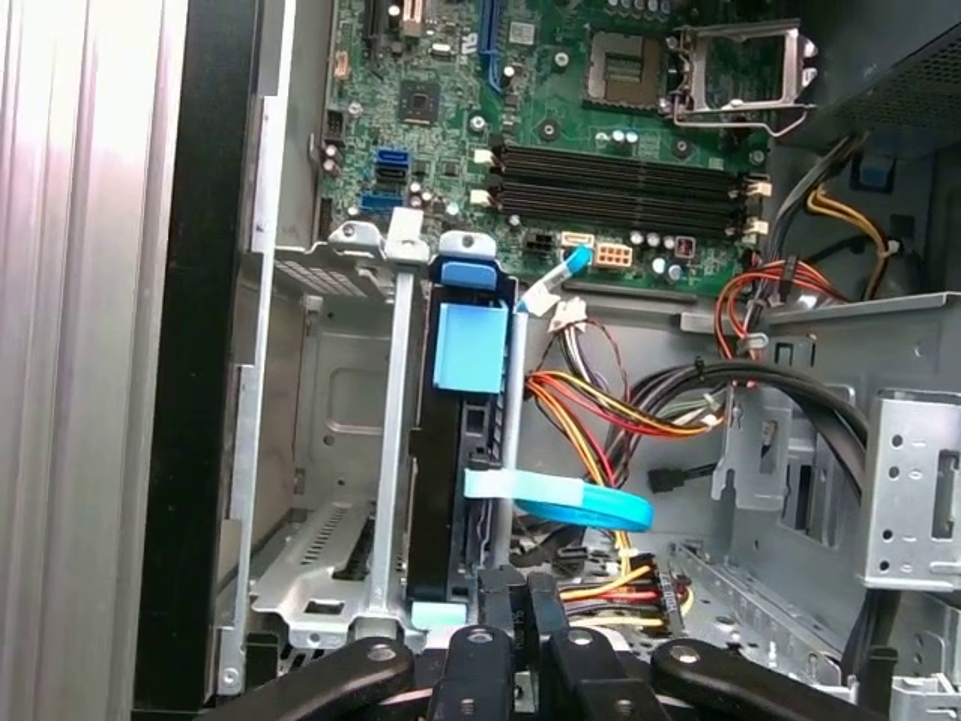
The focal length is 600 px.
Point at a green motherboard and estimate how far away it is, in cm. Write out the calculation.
Location: (442, 83)
Opposite edges: (326, 124), (765, 150)
Apparent size = √((765 - 326)² + (150 - 124)²) = 440 px
Physical size ≈ 24.2 cm
Distance from the camera = focal length · physical size / apparent size = 600 · 24.2 / 440 = 33.0 cm
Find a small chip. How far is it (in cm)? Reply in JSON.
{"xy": [521, 33], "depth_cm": 32.2}
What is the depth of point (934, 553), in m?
0.189
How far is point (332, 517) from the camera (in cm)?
29.5
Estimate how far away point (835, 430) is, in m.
0.240
